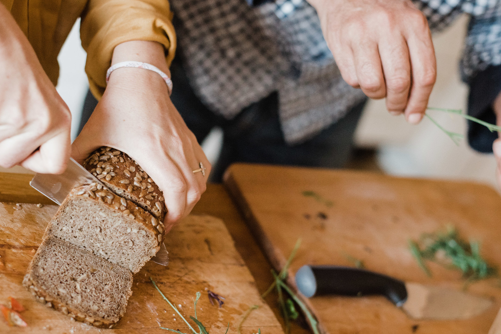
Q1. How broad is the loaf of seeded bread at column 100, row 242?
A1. I'd put it at 91 mm.

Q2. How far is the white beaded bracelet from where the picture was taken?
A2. Somewhere near 516 mm.

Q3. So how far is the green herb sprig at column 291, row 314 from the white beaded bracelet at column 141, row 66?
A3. Roughly 297 mm.

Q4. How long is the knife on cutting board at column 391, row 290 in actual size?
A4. Somewhere around 219 mm.

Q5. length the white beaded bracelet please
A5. Estimated 58 mm.

